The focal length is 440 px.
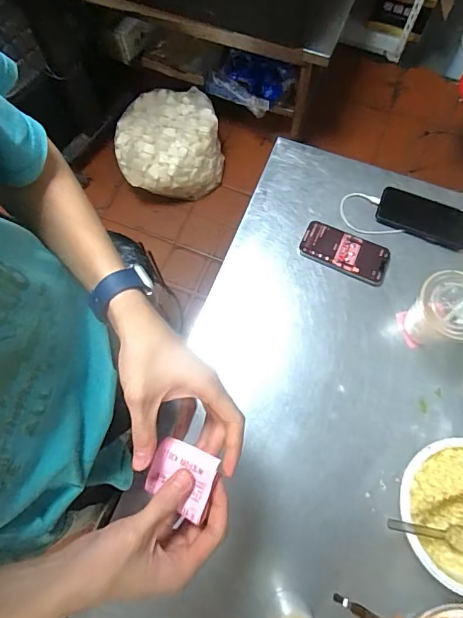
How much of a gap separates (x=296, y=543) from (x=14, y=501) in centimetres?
39.9

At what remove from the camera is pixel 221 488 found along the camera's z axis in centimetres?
40.8

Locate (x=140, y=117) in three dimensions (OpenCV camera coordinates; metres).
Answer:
(-0.317, -0.673, 1.448)

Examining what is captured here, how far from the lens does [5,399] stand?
1.157ft

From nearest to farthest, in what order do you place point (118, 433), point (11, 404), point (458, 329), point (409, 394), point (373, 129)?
point (11, 404) → point (118, 433) → point (458, 329) → point (409, 394) → point (373, 129)

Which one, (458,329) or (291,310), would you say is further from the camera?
(291,310)

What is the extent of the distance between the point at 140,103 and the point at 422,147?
1.151 metres

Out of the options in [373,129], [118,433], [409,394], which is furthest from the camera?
[373,129]

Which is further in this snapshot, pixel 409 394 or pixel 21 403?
pixel 409 394

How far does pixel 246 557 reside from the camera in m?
0.641

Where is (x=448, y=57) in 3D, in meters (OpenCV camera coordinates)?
(0.990, -1.147, 1.850)

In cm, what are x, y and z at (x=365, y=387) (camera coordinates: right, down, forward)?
(20.6, 11.6, 69.2)

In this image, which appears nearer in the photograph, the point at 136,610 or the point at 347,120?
the point at 136,610

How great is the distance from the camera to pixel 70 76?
157.0cm

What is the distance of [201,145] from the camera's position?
1.455 m

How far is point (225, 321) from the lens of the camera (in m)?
0.708

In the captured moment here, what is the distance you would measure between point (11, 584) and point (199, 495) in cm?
15.6

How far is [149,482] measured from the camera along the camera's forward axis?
40.5 cm

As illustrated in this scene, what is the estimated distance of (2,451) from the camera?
1.188 feet

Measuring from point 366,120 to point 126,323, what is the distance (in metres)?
1.764

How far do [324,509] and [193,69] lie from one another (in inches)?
58.08

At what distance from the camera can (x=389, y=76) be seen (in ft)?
5.776

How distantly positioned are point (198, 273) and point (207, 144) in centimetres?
46.7
